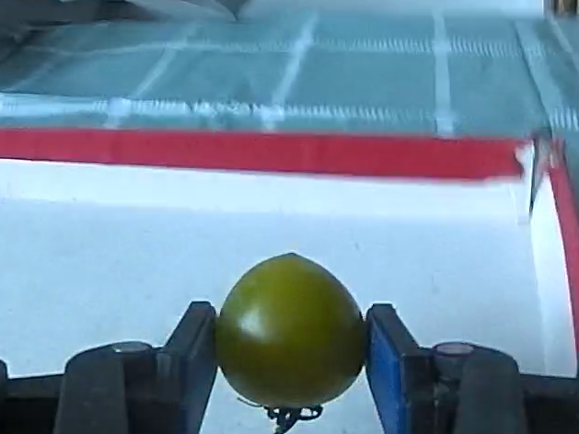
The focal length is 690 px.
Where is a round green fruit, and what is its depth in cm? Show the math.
Location: (291, 343)
Opposite edges: (236, 391), (343, 284)
Size in pixels = √((343 - 236)² + (391 - 284)²) = 151 px
Actual size ≈ 2.9 cm
Depth = focal length · actual size / size in pixels = 690 · 2.9 / 151 = 13.3 cm
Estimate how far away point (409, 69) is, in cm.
41.7
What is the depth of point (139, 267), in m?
0.258
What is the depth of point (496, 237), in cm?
25.5
